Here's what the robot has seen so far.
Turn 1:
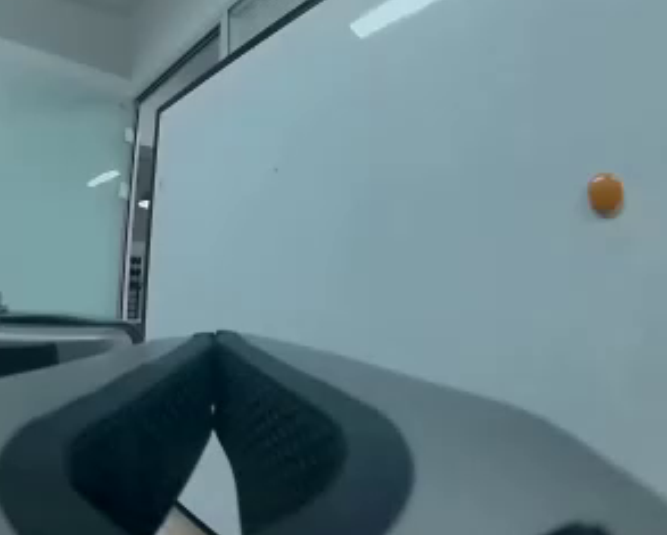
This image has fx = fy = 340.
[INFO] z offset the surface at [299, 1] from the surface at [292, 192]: 477 mm
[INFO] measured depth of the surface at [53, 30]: 1246 mm
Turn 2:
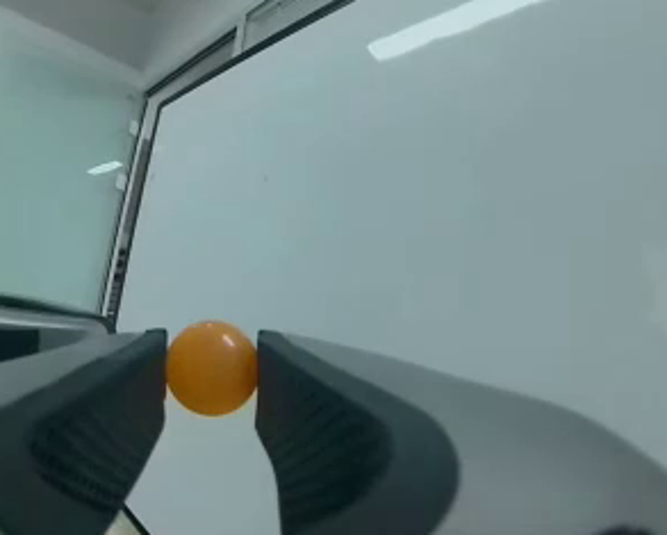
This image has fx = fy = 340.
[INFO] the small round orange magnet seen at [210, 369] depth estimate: 115 mm
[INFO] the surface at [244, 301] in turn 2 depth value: 473 mm
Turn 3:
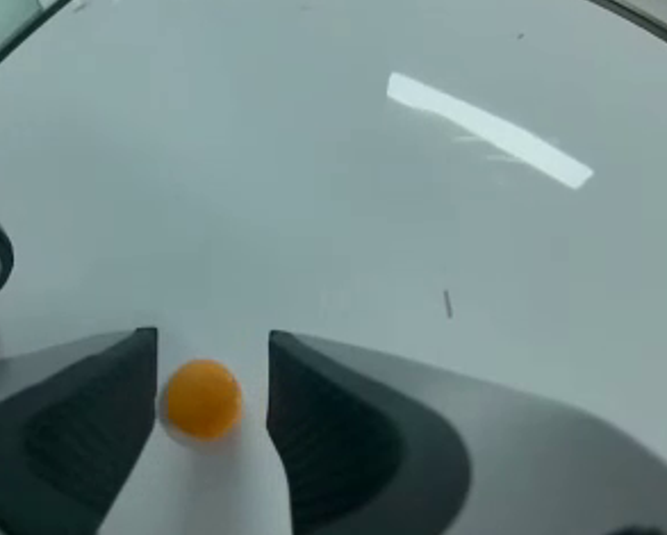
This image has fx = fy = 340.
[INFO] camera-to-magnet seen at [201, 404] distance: 141 mm
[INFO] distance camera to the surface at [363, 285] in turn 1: 424 mm
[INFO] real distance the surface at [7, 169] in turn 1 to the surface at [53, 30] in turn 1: 1020 mm
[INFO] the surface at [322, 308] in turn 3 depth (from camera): 154 mm
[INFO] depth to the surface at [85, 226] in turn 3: 160 mm
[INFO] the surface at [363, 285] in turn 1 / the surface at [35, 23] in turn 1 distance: 2335 mm
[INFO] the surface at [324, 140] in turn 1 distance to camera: 449 mm
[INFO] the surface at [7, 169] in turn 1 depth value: 1083 mm
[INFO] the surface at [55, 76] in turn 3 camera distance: 190 mm
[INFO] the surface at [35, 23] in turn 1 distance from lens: 1144 mm
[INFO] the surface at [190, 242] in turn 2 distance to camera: 566 mm
